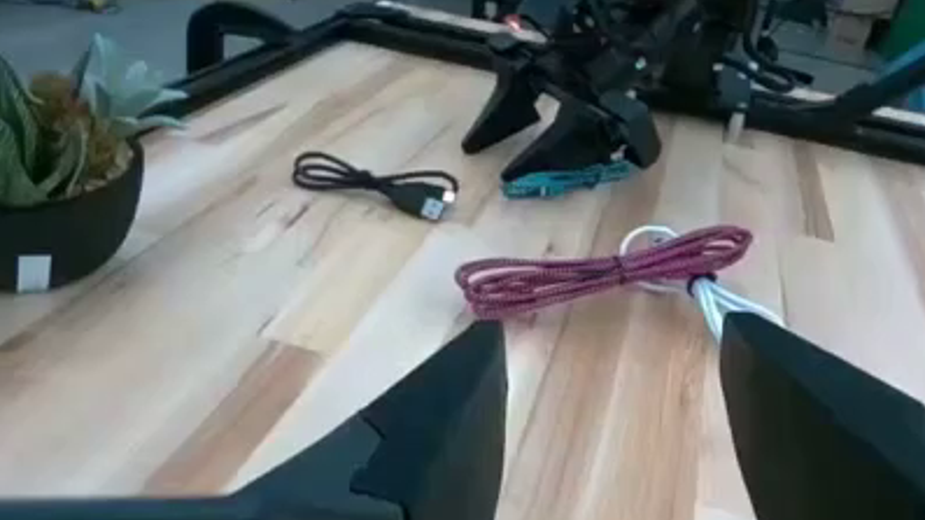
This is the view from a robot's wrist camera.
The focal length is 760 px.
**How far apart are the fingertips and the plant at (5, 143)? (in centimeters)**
~31.2 cm

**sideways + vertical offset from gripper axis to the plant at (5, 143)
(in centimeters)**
23.4 cm to the left; 2.2 cm down

